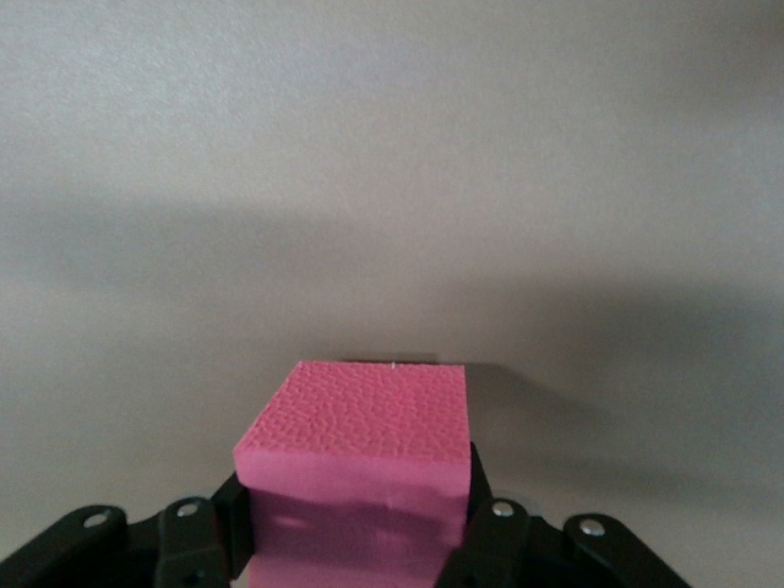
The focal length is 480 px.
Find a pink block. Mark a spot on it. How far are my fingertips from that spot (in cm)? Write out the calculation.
Where the fingertips would meet: pixel (366, 478), depth ≈ 16.4 cm
Pink block: pixel (352, 462), depth ≈ 11.7 cm
Ahead = object depth - fingertip depth = 11.7 - 16.4 = -4.7 cm
Right of the fingertips ≈ 0.0 cm
Down from the fingertips ≈ -2.2 cm
Total distance = √(ahead² + right² + down²) = √((-4.7)² + 0.0² + (-2.2)²) = 5.2 cm
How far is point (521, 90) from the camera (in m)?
0.168
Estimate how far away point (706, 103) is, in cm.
16.5
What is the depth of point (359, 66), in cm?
16.9
